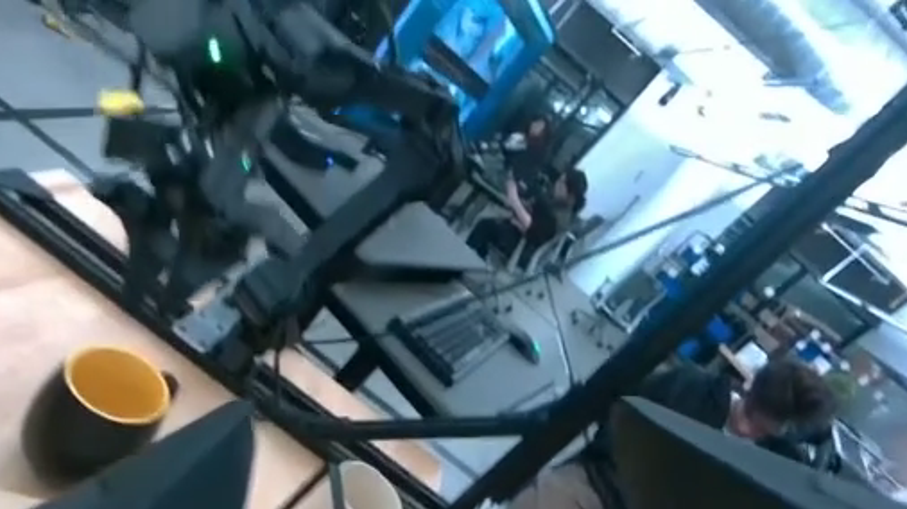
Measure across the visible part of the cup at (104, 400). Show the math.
Real size ≈ 12.4 cm
Endpoints: (53, 480), (135, 353)
Size in the image = sqrt((135 - 53)^2 + (480 - 353)^2) = 151 px
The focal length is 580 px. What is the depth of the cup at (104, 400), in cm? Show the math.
Depth = focal length * real size / size in the image = 580 * 12.4 / 151 = 47.6 cm
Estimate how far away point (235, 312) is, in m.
0.82
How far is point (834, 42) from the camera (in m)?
3.81
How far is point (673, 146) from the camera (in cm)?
495.3
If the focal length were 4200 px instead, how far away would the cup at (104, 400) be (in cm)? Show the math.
Depth = focal length * real size / size in the image = 4200 * 12.4 / 151 = 344.9 cm
